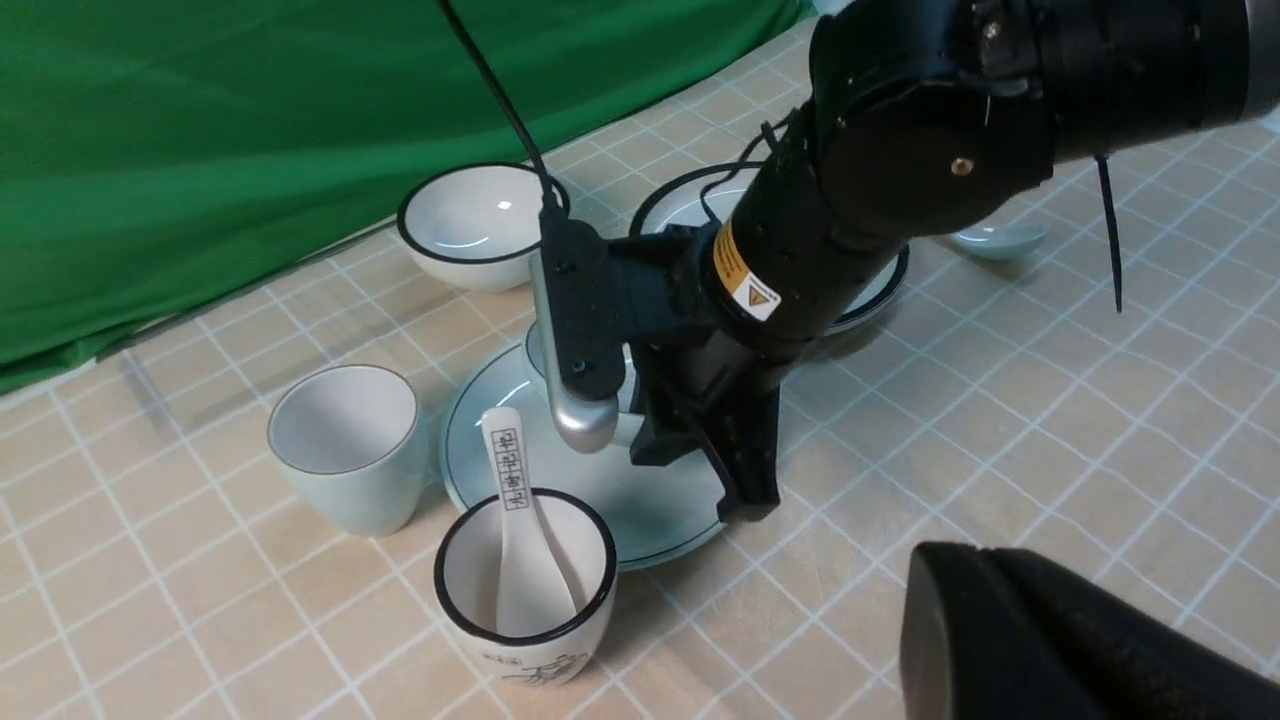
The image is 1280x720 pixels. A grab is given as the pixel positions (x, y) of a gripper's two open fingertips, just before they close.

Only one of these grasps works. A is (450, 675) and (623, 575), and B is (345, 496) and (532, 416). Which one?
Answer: A

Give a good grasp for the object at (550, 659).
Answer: [[433, 632], [630, 586]]

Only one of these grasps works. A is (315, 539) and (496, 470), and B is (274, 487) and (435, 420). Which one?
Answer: B

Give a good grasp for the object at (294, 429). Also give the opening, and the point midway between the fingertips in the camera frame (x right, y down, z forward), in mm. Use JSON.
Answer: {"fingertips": [[268, 489], [444, 425]], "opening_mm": 90, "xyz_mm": [-144, 43, 460]}

